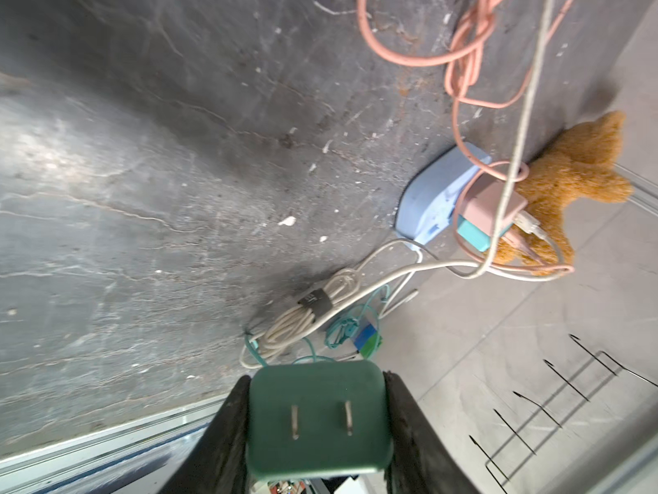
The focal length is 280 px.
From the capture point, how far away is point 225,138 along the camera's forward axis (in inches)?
4.50

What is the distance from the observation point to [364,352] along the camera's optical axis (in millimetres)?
616

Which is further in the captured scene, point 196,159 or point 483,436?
point 483,436

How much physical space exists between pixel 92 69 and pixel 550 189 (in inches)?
24.82

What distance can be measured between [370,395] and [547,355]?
2.499ft

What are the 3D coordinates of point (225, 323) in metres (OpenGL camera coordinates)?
(-0.082, -0.056, -0.217)

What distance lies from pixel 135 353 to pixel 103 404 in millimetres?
52

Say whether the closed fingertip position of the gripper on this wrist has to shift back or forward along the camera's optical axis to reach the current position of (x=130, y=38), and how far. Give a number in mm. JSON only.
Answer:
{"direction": "back", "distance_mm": 22}

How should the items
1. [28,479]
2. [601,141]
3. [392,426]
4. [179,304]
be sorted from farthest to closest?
[601,141]
[28,479]
[179,304]
[392,426]

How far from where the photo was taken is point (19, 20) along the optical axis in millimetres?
61

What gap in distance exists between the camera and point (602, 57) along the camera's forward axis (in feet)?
1.29

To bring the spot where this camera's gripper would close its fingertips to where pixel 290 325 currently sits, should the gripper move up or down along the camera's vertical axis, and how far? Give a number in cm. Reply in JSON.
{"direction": "down", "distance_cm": 2.3}

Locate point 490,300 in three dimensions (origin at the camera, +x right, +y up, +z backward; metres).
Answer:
(0.402, -0.124, -0.710)

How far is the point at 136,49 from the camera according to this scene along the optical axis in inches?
3.06

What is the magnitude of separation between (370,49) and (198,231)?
0.391ft

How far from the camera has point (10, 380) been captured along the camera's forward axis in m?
0.13

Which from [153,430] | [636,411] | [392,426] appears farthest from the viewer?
[636,411]

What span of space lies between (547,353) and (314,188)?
733 mm

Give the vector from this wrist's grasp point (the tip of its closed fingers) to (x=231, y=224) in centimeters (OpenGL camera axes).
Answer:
(-5.0, 5.9, -5.2)

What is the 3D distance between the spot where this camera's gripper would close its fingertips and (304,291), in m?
0.18

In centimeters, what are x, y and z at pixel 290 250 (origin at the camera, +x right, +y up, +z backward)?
(-2.9, -0.2, -20.6)

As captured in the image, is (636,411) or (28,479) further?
(636,411)

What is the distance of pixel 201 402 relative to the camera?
296 mm

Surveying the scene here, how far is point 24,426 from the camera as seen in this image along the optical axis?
0.15 metres

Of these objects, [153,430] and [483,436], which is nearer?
[153,430]

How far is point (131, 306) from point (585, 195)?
2.153 feet

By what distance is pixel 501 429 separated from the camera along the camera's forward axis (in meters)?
0.64
